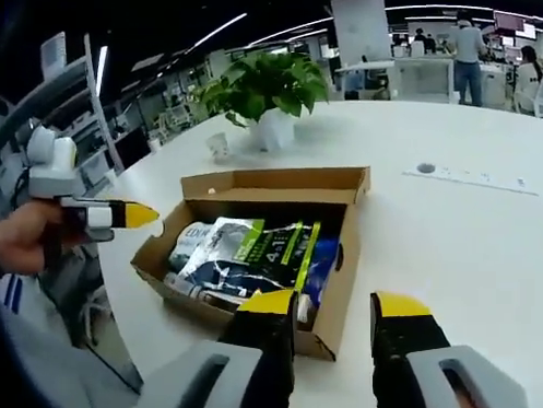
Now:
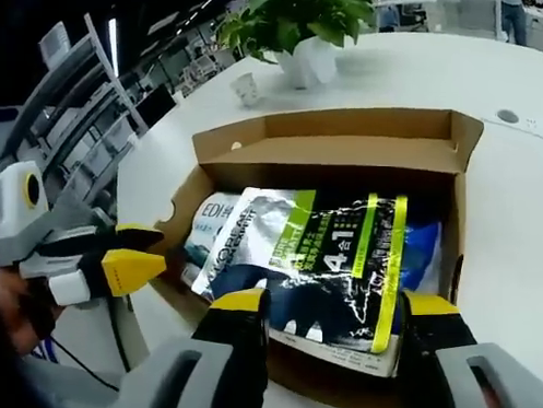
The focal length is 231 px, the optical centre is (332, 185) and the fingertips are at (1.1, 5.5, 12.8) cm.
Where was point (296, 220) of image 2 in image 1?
[251, 236]
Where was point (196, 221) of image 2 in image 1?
[180, 239]
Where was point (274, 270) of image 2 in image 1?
[234, 263]
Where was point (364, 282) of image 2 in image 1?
[288, 268]
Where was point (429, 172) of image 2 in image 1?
[331, 203]
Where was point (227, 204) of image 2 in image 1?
[204, 228]
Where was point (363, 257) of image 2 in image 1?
[289, 254]
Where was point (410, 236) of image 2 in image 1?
[319, 243]
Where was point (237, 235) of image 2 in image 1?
[211, 247]
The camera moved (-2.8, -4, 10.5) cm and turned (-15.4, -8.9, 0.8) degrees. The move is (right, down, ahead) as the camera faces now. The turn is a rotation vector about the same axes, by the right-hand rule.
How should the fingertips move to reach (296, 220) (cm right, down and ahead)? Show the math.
Same point in image 1: (251, 236)
Lens distortion: too large to triangulate
Depth by eye ≈ 18.5 cm
Right of the camera = (x - centre x) · depth / focal length = (296 - 332) · 18.5 / 231 = -2.9 cm
Down from the camera = (y - centre y) · depth / focal length = (220 - 185) · 18.5 / 231 = 2.8 cm
From the fingertips = (right, down, depth) - fingertips = (-2.9, 2.8, 18.5) - (1.1, 5.5, 12.8) = (-4.0, -2.7, 5.7) cm
Would closing now pinch that exact spot? no
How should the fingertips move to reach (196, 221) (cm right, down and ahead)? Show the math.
Same point in image 1: (180, 239)
Lens distortion: too large to triangulate
Depth by eye ≈ 23.6 cm
Right of the camera ≈ -16.1 cm
Down from the camera ≈ 4.3 cm
From the fingertips = (right, down, depth) - fingertips = (-16.1, 4.3, 23.6) - (1.1, 5.5, 12.8) = (-17.2, -1.2, 10.8) cm
Would closing now pinch that exact spot? no
